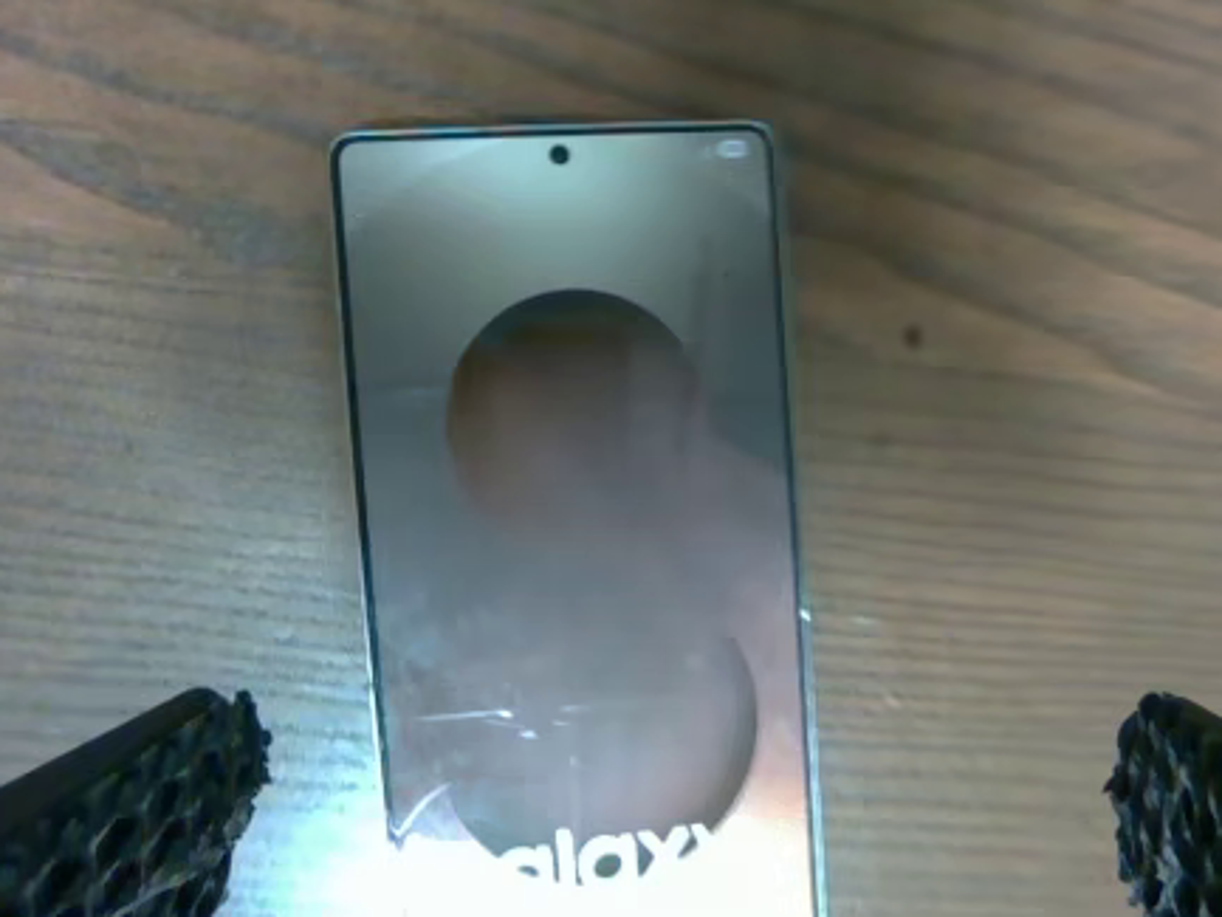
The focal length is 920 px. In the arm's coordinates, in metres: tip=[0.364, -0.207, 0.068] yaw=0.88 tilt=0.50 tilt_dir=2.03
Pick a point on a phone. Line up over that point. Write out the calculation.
Phone: pixel (571, 481)
Going straight down, the gripper lands at: (599, 612)
Gap right in the picture ≈ -0.006 m
Gap up in the picture ≈ 0.024 m
Picture right, in the arm's axes = (cos(yaw), sin(yaw)) = (cos(0.88), sin(0.88)) = (0.637, 0.771)
Picture up, in the arm's axes = (-sin(yaw), cos(yaw)) = (-0.771, 0.637)
Move = gap right * picture right + gap up * picture up = -0.006 * (0.637, 0.771) + 0.024 * (-0.771, 0.637) = (-0.022, 0.011) m
Target = tip + move = (0.364, -0.207) + (-0.022, 0.011) = (0.342, -0.196) m
Length of the move = sqrt((-0.022)^2 + 0.011^2) = 0.025 m
Lined up already (within 0.02 m)? 0.025 >= 0.02, so no
